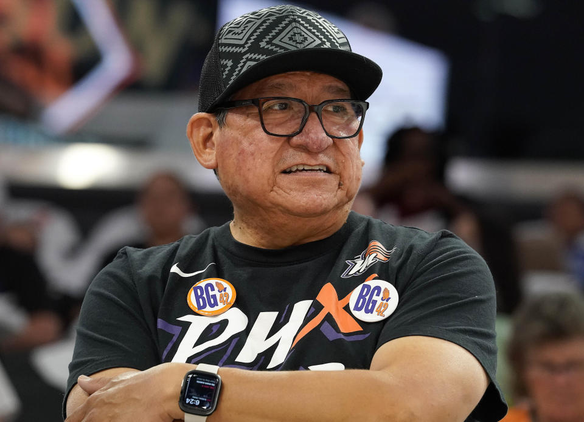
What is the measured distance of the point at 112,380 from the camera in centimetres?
261

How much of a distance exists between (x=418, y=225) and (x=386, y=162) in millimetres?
557

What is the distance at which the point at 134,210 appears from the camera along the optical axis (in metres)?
9.77

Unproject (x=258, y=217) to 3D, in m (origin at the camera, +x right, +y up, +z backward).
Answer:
(-0.06, -0.01, -2.91)

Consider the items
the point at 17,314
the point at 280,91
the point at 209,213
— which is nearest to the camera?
the point at 280,91

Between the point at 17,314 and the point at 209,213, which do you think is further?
the point at 209,213

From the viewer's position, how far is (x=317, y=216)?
9.16 feet

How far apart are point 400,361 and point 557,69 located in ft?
34.9

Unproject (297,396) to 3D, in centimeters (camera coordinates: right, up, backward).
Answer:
(1, -27, -233)

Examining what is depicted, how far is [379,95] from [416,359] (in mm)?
9913

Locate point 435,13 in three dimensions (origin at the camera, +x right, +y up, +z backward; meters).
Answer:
(1.12, 1.54, -12.42)

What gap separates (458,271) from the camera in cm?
266

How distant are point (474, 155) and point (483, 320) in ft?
32.4

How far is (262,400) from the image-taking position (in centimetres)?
234

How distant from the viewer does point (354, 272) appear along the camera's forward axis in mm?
2721

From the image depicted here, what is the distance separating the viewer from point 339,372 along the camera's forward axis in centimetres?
239

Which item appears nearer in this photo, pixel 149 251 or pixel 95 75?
pixel 149 251

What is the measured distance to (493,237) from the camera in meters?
7.07

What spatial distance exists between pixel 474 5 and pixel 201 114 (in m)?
9.64

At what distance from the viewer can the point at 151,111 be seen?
1151cm

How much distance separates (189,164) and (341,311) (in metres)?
8.70

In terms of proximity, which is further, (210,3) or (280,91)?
(210,3)

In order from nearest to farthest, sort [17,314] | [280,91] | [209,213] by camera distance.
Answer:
[280,91] < [17,314] < [209,213]
